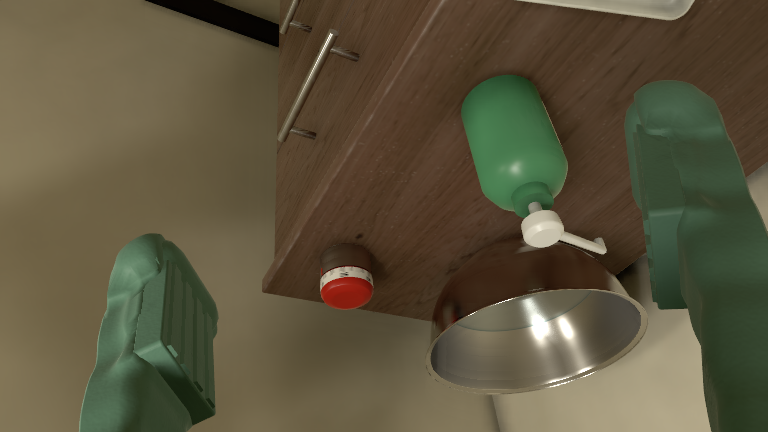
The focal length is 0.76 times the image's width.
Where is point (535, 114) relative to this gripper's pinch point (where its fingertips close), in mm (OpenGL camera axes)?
(124, 85, -358)

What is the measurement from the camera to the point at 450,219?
684mm

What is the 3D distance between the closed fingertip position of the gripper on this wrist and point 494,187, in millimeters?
357

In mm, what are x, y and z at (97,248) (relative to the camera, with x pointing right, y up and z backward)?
(-416, -47, -849)

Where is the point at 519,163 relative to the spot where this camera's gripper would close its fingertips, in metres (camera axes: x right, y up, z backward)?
(0.104, 0.041, -0.329)

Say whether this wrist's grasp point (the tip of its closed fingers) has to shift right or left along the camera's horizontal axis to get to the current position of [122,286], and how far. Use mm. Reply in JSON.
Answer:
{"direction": "left", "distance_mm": 60}

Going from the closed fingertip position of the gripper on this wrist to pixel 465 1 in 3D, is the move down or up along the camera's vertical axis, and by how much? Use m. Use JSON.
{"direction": "up", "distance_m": 0.171}

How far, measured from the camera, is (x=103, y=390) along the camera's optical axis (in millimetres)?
101

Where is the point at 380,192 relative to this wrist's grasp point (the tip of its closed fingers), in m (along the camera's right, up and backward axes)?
(-0.008, 0.025, -0.499)

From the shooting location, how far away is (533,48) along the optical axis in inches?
20.07

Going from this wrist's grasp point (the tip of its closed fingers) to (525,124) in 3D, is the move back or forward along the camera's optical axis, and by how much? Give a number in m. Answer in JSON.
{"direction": "forward", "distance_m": 0.346}

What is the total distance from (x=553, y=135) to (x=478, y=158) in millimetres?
64

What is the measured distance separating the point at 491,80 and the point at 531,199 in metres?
0.12

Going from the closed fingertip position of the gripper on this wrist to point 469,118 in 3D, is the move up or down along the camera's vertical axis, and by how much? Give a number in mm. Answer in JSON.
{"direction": "up", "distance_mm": 87}

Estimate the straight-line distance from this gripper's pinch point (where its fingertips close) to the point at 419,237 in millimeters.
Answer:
571

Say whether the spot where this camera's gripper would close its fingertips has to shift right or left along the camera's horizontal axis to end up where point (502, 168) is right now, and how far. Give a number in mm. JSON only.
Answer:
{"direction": "right", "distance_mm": 92}

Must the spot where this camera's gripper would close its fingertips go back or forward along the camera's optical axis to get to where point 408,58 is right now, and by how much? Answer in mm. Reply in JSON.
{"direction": "forward", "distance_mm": 369}

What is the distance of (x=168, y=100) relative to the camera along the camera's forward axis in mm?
1098

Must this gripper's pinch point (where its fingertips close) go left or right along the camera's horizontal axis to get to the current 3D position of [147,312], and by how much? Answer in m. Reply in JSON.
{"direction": "left", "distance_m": 0.050}

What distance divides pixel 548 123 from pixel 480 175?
0.240 ft
